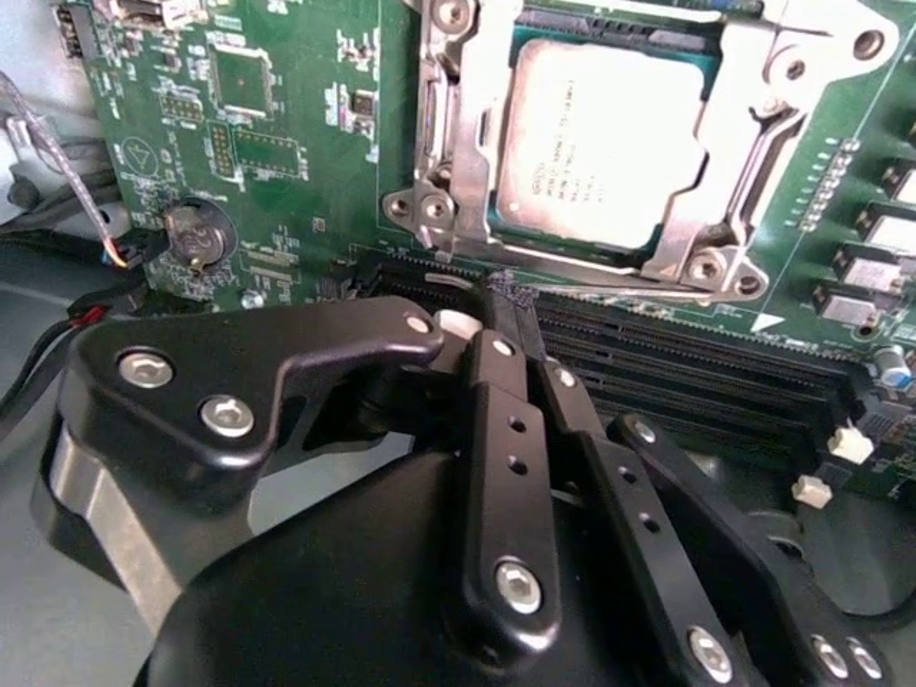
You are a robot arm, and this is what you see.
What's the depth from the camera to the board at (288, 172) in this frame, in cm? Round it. Approximately 16 centimetres
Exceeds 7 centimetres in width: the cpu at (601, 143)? No
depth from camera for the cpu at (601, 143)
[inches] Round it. Approximately 5 inches
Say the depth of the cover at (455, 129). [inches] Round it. Approximately 5 inches
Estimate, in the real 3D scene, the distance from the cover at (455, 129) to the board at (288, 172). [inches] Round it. Approximately 2 inches
